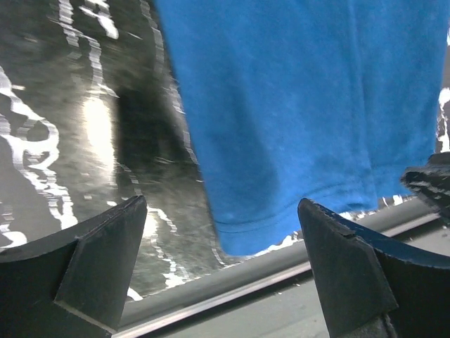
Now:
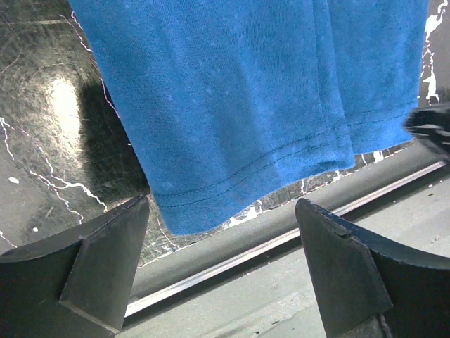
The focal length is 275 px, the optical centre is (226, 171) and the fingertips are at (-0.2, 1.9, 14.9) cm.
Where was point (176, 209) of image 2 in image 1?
[234, 235]
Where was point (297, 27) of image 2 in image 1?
[337, 100]
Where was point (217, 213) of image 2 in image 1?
[265, 240]
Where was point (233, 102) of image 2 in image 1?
[285, 154]
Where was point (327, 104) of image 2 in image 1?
[357, 157]
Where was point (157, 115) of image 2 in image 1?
[226, 162]
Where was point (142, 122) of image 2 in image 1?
[215, 167]
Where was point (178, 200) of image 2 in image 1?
[237, 228]
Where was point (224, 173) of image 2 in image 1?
[273, 209]
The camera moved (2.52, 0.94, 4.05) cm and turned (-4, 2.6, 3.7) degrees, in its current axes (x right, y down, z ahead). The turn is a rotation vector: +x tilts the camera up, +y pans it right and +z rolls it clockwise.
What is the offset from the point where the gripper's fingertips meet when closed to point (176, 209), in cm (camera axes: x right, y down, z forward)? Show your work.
In image 1: (234, 235)
Lens distortion: small
Corrected for the turn = (234, 235) rotated by (4, -2.6, -3.7) degrees = (225, 215)
Parallax in x = 225 - 176 = 49 px
Pixels from centre = 225 - 226 = -1 px
Depth = (focal length · move right - pixels from centre · move ahead) / parallax = (275 · 2.52 - (-1) · 4.05) / 49 = (693 - (-4.05)) / 49 = 697.05 / 49 = 14.2 cm
Right of the camera = (x - centre x) · depth / focal length = (176 - 226) · 14.2 / 275 = -2.6 cm
Down from the camera = (y - centre y) · depth / focal length = (209 - 171) · 14.2 / 275 = 2.0 cm
From the fingertips = (right, down, depth) - fingertips = (-2.6, 2.0, 14.2) - (-0.2, 1.9, 14.9) = (-2.4, 0.1, -0.7) cm
Between the fingers? maybe
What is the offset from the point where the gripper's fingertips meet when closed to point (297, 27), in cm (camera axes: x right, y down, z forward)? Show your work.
In image 1: (337, 100)
Lens distortion: small
Corrected for the turn = (337, 100) rotated by (4, -2.6, -3.7) degrees = (320, 74)
Parallax in y = 74 - 27 = 47 px
Pixels from centre = 74 - 171 = -97 px
Depth = (focal length · move down - pixels from centre · move ahead) / parallax = (275 · 0.94 - (-97) · 4.05) / 47 = (258.5 - (-392.85)) / 47 = 651.35 / 47 = 13.9 cm
Right of the camera = (x - centre x) · depth / focal length = (297 - 226) · 13.9 / 275 = 3.6 cm
Down from the camera = (y - centre y) · depth / focal length = (27 - 171) · 13.9 / 275 = -7.3 cm
From the fingertips = (right, down, depth) - fingertips = (3.6, -7.3, 13.9) - (-0.2, 1.9, 14.9) = (3.8, -9.2, -1.0) cm
Between the fingers? no
